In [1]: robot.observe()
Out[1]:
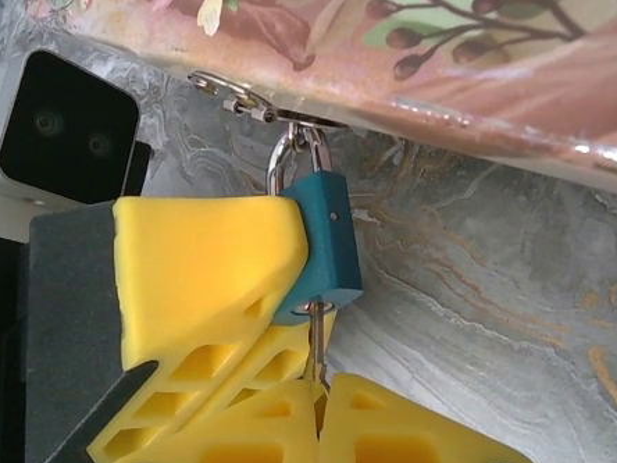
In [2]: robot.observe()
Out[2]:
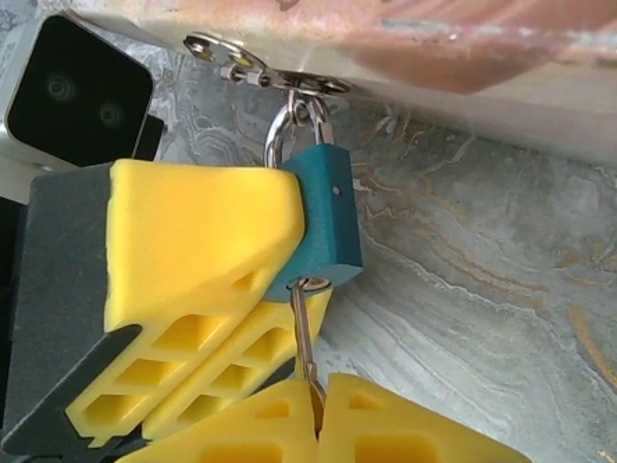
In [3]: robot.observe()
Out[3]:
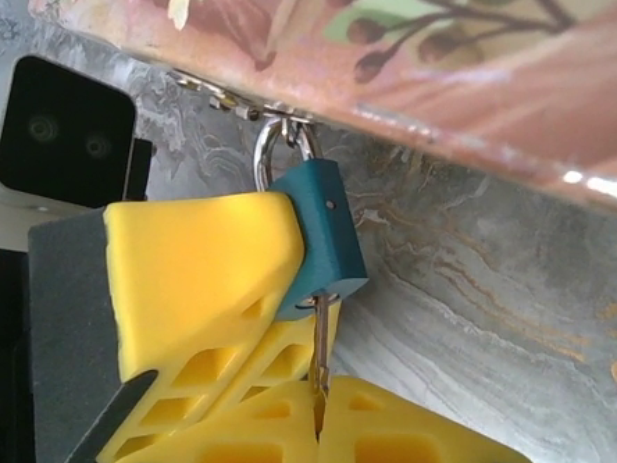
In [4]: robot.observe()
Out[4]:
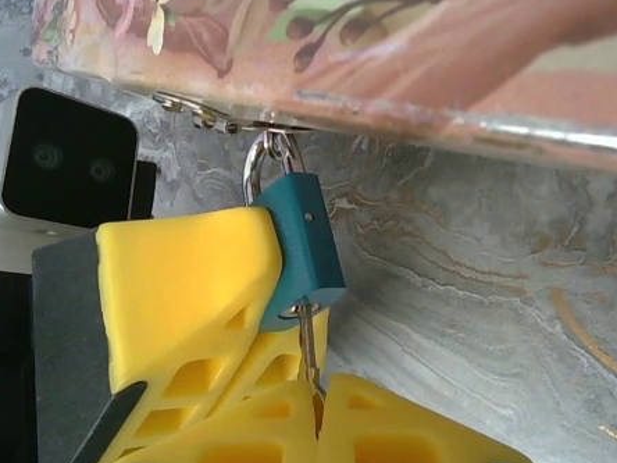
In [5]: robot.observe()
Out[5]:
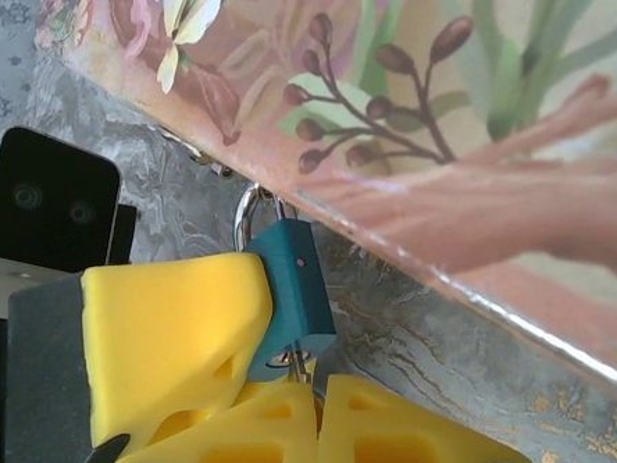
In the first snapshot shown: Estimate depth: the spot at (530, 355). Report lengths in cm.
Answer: 13.4 centimeters.
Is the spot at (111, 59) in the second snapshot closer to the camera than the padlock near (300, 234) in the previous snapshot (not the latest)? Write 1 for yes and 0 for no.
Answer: 0
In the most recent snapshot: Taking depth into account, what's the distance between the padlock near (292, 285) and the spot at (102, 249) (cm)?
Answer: 10.4 centimeters.
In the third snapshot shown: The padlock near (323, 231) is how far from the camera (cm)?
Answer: 9.7 centimeters.
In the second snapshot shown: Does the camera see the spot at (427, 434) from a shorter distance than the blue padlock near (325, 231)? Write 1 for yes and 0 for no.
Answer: 1
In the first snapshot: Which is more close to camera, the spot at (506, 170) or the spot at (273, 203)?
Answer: The spot at (273, 203).
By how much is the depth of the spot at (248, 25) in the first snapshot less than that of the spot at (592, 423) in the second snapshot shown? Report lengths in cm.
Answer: 2.9 centimeters.
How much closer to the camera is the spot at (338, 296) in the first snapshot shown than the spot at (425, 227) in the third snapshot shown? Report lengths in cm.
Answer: 4.9 centimeters.
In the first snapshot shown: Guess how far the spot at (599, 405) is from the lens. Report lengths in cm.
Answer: 12.2 centimeters.
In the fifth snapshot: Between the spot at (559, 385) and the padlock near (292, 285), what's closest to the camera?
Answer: The padlock near (292, 285).
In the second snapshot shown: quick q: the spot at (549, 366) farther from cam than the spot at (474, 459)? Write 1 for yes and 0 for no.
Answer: 1
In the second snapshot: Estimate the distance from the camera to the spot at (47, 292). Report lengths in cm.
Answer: 10.6 centimeters.
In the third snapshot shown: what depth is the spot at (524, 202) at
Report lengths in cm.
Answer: 12.9 centimeters.
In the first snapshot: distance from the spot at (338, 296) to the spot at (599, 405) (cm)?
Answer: 6.8 centimeters.
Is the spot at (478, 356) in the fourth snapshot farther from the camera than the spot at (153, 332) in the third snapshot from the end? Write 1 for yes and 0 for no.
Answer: 1
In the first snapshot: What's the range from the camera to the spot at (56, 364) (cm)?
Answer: 10.7 centimeters.
